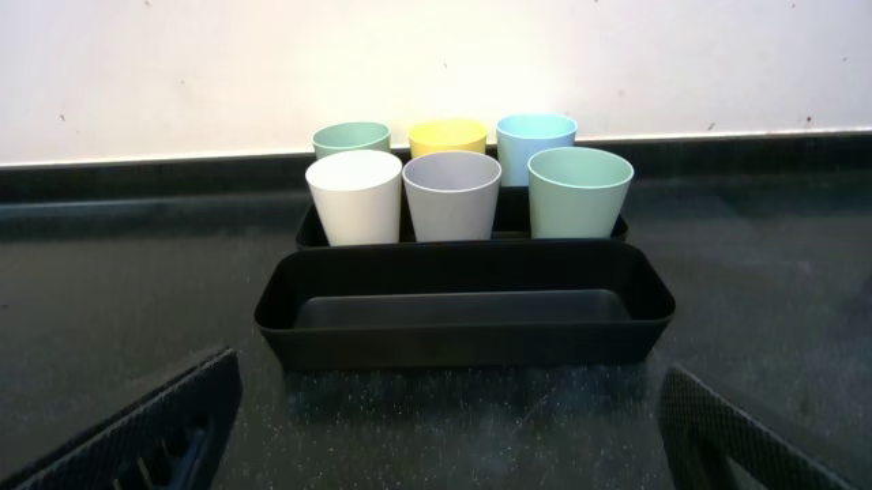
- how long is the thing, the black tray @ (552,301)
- 25.9 cm, roughly.
